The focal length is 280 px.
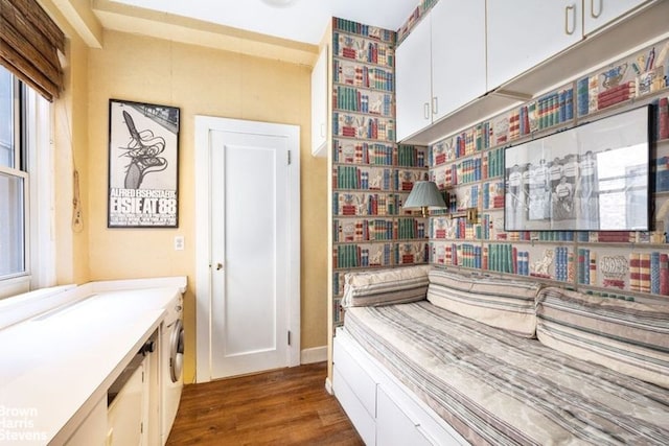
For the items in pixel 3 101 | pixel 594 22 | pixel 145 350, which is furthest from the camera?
pixel 3 101

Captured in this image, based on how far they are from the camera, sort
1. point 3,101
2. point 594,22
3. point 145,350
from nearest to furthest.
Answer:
1. point 594,22
2. point 145,350
3. point 3,101

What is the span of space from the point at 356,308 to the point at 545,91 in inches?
66.0

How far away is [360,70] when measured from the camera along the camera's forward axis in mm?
2223

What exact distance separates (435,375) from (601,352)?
0.66 metres

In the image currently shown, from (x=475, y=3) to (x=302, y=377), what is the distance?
291cm

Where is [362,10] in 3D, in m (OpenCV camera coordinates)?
(0.21, -1.60, 2.10)

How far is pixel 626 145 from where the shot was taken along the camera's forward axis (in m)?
1.15

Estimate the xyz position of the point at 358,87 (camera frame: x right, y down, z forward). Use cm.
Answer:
(19, -108, 221)

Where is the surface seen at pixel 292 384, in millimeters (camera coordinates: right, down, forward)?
(-353, 1353, 2320)

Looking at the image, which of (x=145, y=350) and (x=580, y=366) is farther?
(x=145, y=350)

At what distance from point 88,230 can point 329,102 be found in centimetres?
210

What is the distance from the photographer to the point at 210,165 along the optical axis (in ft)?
7.80

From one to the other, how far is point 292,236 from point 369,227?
0.78m

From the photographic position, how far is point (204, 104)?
239 cm

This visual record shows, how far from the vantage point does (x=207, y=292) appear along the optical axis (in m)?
2.36

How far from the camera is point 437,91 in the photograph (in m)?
1.83

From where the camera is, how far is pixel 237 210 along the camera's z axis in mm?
2463

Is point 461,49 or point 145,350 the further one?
point 461,49

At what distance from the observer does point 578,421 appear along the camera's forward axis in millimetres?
785

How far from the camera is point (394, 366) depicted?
136 centimetres

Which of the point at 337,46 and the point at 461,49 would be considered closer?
the point at 461,49

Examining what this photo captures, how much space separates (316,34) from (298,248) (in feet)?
6.11
